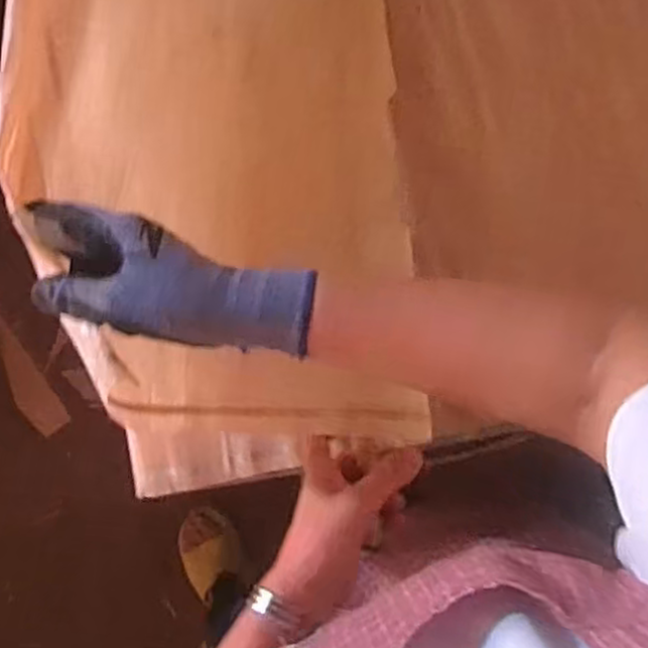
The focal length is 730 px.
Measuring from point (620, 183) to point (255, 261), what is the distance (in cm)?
32.5

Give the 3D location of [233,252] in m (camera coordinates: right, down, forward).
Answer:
(-0.074, -0.057, 0.575)

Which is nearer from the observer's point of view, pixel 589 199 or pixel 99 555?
pixel 589 199

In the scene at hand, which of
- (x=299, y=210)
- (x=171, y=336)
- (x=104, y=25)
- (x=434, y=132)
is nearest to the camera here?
(x=171, y=336)

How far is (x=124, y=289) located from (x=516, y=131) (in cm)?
39.9

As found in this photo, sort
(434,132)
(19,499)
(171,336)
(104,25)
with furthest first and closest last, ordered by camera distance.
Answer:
(19,499) → (434,132) → (104,25) → (171,336)

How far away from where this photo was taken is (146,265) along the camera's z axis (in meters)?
0.41

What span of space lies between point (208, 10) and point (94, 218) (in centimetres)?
26.1

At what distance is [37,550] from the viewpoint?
130.1 cm

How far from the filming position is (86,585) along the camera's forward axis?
4.337 ft

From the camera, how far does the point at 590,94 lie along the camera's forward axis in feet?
2.16

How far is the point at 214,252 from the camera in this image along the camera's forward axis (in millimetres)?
571

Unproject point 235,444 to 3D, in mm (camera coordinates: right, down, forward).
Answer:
(-78, 102, 622)

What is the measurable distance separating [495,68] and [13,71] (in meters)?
0.41

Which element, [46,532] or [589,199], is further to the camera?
[46,532]

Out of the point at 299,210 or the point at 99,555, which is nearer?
the point at 299,210

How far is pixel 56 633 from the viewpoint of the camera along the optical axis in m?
1.31

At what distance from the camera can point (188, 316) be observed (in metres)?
0.41

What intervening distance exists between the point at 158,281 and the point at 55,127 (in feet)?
0.54

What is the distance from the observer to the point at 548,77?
655mm

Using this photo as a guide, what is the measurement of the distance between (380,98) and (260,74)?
0.10 meters

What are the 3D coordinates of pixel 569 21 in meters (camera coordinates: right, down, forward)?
(0.211, -0.266, 0.659)

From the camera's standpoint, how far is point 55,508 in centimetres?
131.8
